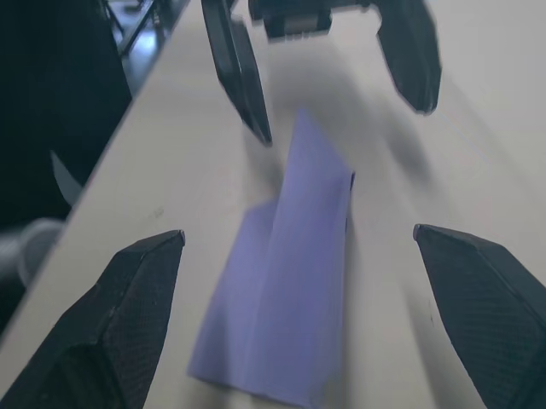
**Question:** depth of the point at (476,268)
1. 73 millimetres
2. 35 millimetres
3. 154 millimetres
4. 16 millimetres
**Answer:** 1

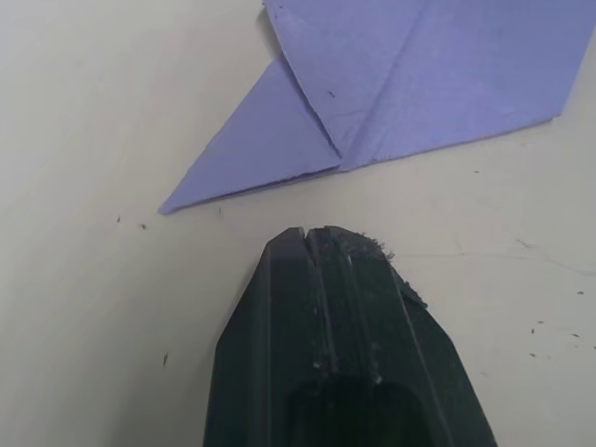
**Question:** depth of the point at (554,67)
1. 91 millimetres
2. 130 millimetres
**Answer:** 2

